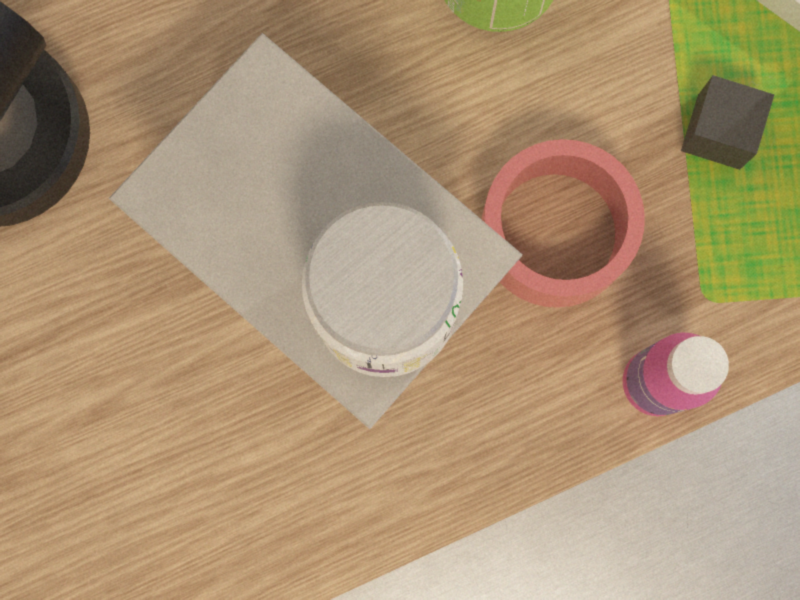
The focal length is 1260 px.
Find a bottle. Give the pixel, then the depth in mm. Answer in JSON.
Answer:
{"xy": [675, 374], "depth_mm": 667}

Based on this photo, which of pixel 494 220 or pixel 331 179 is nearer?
pixel 331 179

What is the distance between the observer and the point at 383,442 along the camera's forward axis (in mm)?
780

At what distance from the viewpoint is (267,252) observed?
645 mm

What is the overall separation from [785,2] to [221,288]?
411 millimetres

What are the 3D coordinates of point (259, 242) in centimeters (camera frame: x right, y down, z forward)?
(-7.2, -2.9, 64.5)

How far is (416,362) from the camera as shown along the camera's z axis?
59.1cm

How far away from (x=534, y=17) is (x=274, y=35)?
16.8 cm

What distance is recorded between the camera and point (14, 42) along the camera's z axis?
26.31 inches

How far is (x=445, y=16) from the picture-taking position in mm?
819

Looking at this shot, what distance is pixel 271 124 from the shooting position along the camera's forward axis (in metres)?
0.65

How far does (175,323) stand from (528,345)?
222mm

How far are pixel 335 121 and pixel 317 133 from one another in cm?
1.1

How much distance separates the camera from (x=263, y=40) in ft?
2.17

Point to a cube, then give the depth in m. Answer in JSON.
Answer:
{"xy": [727, 122], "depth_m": 0.766}

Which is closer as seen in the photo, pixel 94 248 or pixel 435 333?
pixel 435 333

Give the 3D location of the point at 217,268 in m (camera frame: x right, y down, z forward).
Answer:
(-0.093, -0.016, 0.644)

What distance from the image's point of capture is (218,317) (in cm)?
79.1
